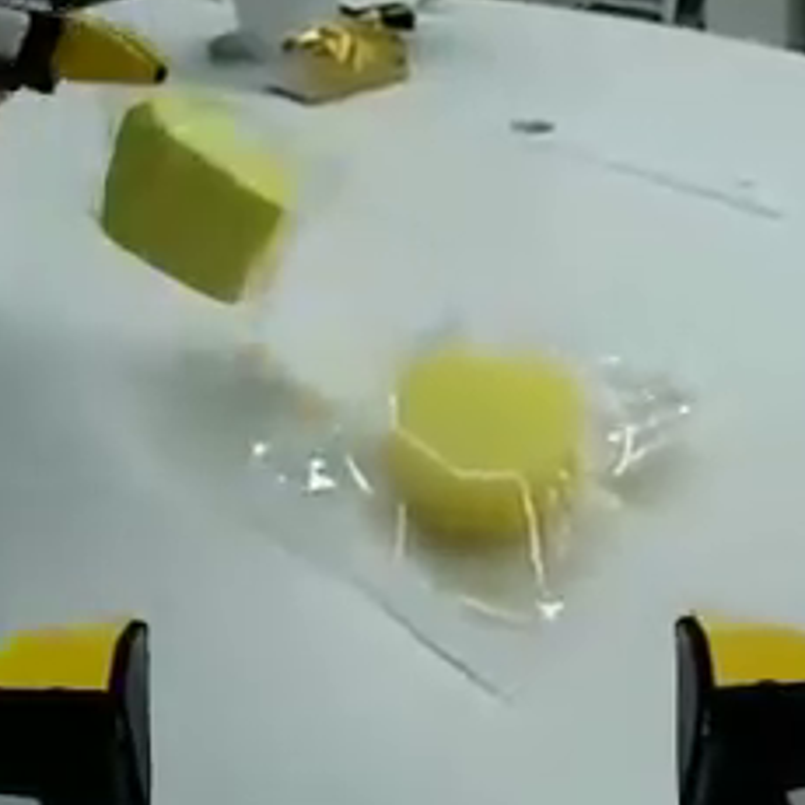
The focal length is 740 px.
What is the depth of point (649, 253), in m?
0.455
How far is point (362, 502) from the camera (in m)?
0.295
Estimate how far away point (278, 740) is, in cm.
20.4
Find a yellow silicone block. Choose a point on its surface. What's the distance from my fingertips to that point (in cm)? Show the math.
Where the fingertips would meet: at (471, 608), depth: about 12.8 cm
Yellow silicone block: at (197, 201), depth: about 29.2 cm
Ahead = object depth - fingertip depth = 29.2 - 12.8 = 16.4 cm
Right of the fingertips: about -9.8 cm
Down from the fingertips: about -9.8 cm
Distance = sqrt(ahead^2 + right^2 + down^2) = sqrt(16.4^2 + (-9.8)^2 + (-9.8)^2) = 21.5 cm
